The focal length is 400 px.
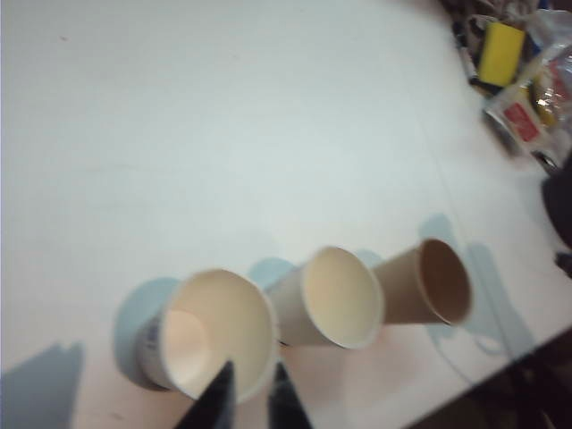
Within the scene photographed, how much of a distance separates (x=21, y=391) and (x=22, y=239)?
93mm

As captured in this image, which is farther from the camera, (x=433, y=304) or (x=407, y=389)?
(x=407, y=389)

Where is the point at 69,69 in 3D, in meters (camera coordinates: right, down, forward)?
(-0.177, -0.116, 0.322)

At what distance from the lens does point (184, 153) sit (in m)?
0.357

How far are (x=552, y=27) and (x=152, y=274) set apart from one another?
843 millimetres

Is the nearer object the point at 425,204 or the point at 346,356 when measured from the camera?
the point at 346,356

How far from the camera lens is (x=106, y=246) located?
293mm

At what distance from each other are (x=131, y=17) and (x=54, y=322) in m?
0.275

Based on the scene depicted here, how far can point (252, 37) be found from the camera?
461mm

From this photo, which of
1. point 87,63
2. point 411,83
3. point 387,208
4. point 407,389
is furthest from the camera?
point 411,83

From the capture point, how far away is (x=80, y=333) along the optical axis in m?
0.266

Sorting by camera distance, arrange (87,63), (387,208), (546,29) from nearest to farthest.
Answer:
(87,63)
(387,208)
(546,29)

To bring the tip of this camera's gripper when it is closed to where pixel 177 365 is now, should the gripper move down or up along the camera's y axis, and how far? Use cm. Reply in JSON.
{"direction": "down", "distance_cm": 7.0}

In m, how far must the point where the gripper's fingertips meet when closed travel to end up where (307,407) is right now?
0.276

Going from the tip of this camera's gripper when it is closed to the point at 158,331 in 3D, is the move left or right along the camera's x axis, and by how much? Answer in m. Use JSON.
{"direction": "left", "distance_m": 0.063}

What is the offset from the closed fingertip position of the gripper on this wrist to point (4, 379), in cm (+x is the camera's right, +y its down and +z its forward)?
(-15.9, 5.8, 14.0)

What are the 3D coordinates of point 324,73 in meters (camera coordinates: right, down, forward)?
(0.040, -0.181, 0.517)

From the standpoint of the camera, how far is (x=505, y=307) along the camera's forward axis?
0.571 m

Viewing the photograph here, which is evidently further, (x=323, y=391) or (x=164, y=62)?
(x=164, y=62)

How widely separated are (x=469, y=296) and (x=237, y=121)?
275mm

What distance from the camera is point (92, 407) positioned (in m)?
0.256

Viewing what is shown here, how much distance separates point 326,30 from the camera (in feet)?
1.813

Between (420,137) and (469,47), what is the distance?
1.051 ft

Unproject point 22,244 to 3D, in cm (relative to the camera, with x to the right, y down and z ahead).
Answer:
(-17.5, 1.9, 26.4)

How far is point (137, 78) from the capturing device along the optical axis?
0.355 metres

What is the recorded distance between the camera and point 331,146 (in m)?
0.476

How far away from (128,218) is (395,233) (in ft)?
1.009
